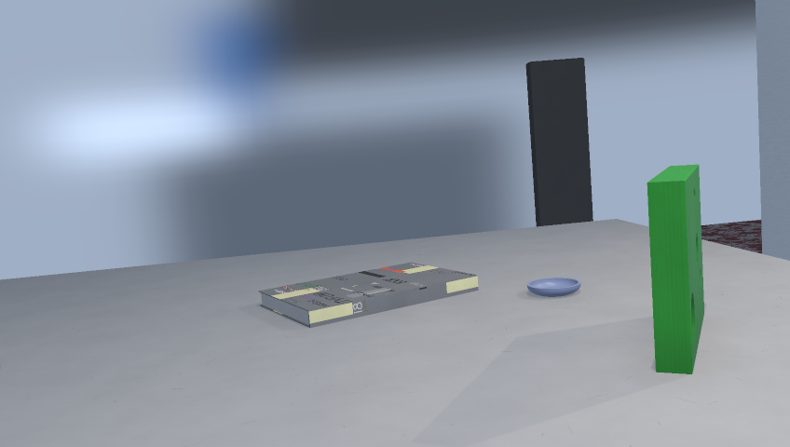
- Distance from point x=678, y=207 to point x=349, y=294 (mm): 346
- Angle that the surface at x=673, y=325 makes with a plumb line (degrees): 0
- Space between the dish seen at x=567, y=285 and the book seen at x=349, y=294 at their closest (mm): 55
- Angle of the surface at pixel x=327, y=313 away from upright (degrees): 1
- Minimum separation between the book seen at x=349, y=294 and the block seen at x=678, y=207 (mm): 208
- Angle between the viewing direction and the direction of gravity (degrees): 84
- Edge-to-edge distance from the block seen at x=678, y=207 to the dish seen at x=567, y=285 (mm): 106
